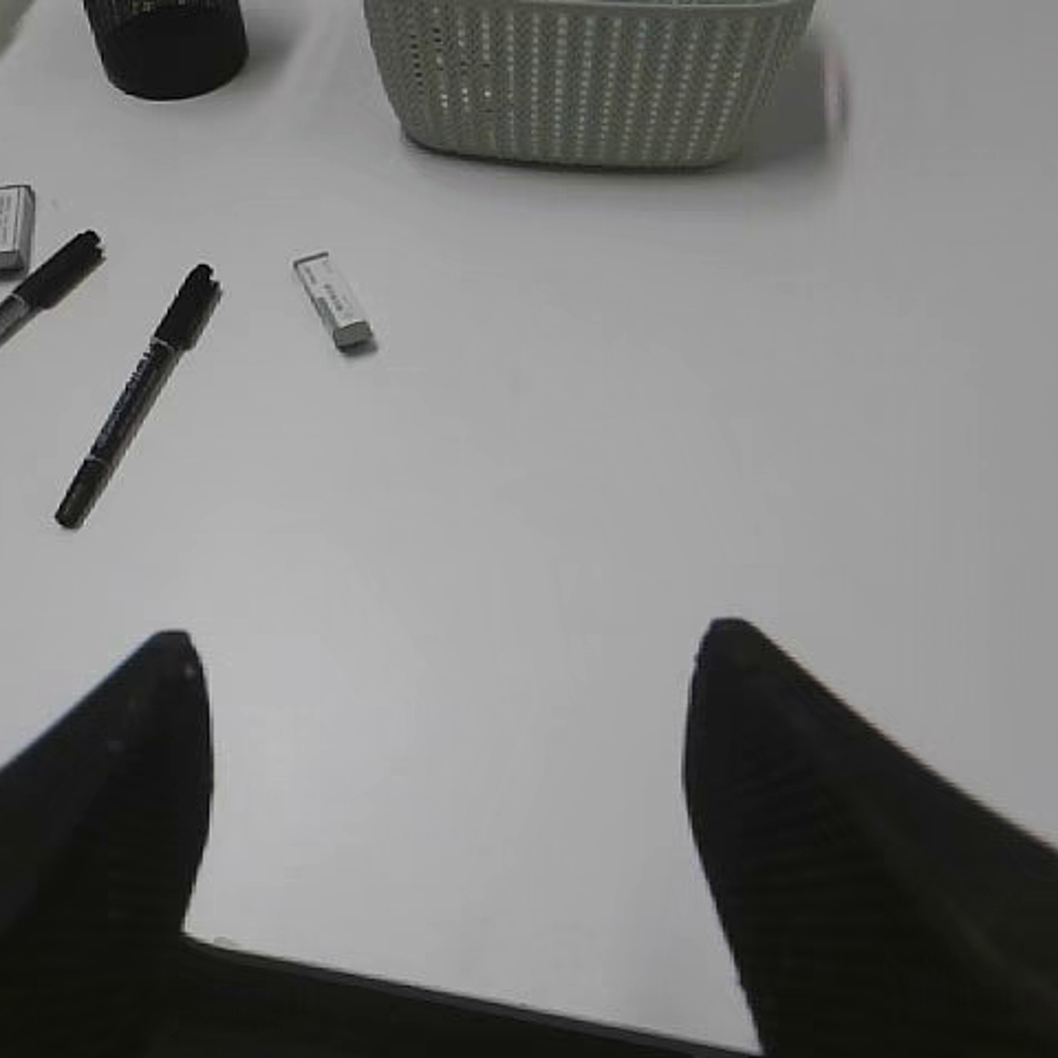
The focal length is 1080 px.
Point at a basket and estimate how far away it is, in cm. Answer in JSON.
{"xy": [560, 82], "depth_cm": 47.8}
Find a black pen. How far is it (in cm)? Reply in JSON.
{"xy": [56, 276], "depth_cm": 47.4}
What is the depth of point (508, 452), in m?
0.423
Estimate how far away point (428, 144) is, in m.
0.530
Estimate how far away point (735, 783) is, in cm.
10.6
